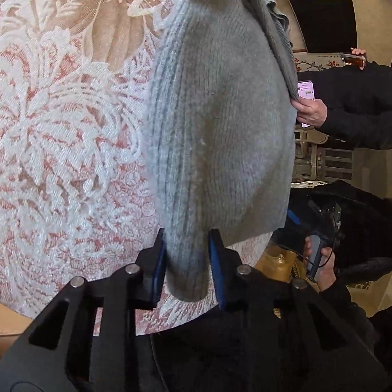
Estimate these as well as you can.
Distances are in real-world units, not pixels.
Between the spot at x=61, y=282 and the spot at x=124, y=93, the distance is 10.8 cm.
Judging by eye, the spot at x=156, y=315 is 13.3 cm from the camera.
The z-distance from the camera to the spot at x=85, y=87 is 6.6 cm.
For the spot at x=61, y=282 versus the spot at x=163, y=301, closer to the camera is the spot at x=61, y=282.
